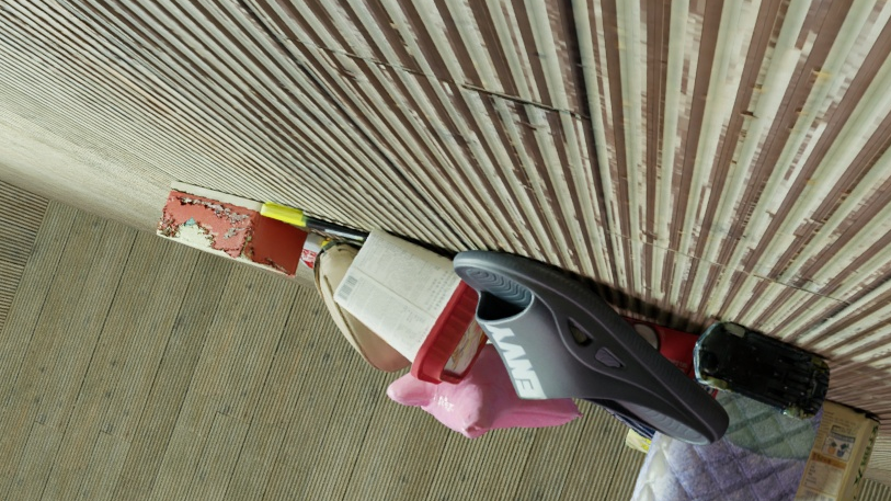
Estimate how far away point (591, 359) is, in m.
0.761
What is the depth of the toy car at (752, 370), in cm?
72.8
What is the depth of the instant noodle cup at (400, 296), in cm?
90.6
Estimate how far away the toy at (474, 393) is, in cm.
98.1
